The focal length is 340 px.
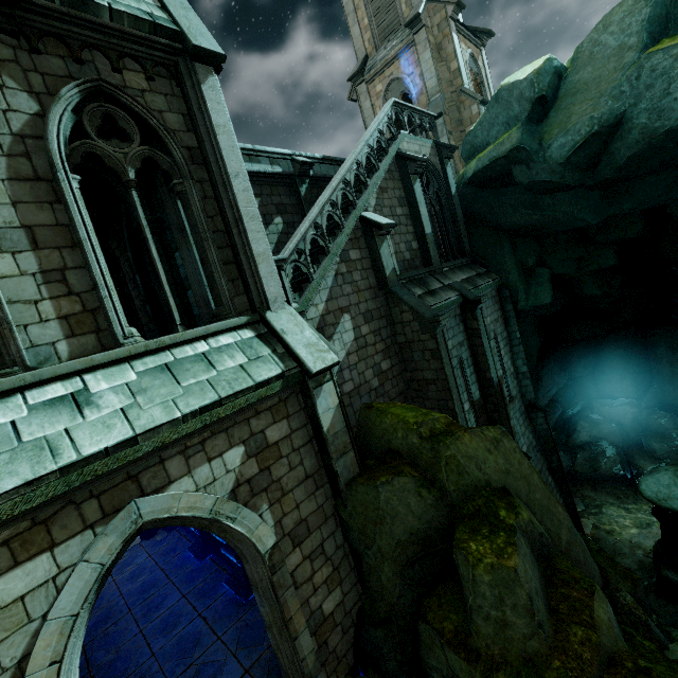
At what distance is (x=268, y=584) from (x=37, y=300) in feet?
18.9

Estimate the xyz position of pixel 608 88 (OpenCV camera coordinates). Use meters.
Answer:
(6.99, -6.50, 8.79)

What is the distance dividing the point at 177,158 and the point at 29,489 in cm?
570

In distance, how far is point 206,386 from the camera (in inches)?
217

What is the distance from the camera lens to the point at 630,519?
17.4 m

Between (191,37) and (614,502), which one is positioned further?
(614,502)

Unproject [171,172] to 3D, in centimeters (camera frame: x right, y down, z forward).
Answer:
(-317, -315, 641)

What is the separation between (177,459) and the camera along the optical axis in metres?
5.13

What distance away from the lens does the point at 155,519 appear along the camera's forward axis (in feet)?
15.5

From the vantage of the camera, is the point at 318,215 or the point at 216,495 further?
the point at 318,215

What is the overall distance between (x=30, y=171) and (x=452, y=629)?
9.32 m

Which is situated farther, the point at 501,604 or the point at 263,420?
the point at 263,420

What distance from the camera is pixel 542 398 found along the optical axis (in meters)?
20.1

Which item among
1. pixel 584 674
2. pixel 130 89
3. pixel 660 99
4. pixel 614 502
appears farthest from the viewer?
pixel 614 502

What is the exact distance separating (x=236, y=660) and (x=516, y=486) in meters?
7.41

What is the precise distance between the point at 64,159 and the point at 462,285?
39.3 feet

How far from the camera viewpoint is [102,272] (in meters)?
5.31

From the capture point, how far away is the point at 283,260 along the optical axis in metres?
8.49

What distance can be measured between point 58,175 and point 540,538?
9.49 metres

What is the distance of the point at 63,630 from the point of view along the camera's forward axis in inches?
157

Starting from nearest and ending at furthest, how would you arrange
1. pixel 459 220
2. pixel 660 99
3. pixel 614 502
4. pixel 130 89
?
pixel 130 89, pixel 660 99, pixel 459 220, pixel 614 502

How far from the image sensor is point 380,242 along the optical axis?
35.8 feet

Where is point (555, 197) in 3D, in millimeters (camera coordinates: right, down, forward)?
(7329, -4785, 11469)
